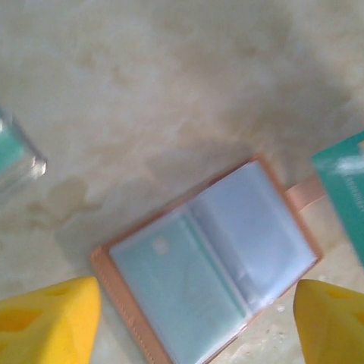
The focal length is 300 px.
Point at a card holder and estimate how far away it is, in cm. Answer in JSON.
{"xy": [208, 265], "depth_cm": 21.0}
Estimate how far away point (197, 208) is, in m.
0.219
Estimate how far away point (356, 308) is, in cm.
7.1
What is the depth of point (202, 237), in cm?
21.4
